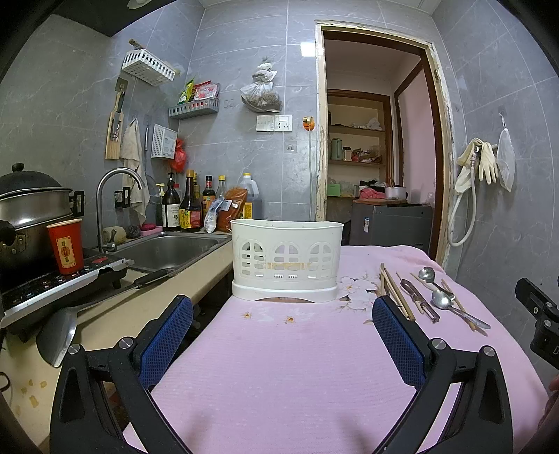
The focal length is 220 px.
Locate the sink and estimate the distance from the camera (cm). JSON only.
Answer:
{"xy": [167, 250], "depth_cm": 79.8}

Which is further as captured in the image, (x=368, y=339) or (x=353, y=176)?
(x=353, y=176)

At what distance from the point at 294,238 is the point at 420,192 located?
5.461 ft

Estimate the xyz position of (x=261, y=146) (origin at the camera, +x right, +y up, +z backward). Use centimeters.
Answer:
(-9.1, 42.1, -95.6)

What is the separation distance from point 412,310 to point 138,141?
1.027m

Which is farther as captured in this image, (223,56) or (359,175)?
(359,175)

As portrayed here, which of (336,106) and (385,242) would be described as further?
(336,106)

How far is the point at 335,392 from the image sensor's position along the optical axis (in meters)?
0.161

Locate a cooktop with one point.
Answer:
[52, 283]

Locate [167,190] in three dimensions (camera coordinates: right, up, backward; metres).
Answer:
(-0.510, 0.202, -0.855)

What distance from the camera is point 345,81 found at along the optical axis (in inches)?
72.67

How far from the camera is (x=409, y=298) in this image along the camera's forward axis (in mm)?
342

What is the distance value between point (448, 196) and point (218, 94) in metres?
1.337

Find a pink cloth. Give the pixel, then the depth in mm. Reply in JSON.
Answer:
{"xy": [280, 367], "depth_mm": 199}

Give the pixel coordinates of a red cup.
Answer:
(66, 246)

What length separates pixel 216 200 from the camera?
0.905 metres

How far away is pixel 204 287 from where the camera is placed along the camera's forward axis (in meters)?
0.382

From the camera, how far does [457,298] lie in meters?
0.294

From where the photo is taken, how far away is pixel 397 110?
172.5 cm

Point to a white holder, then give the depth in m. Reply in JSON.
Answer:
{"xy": [284, 260], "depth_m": 0.334}

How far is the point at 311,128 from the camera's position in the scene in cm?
90.8

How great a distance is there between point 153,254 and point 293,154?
2.454 ft

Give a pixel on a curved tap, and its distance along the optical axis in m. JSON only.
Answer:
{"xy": [99, 200], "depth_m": 0.445}
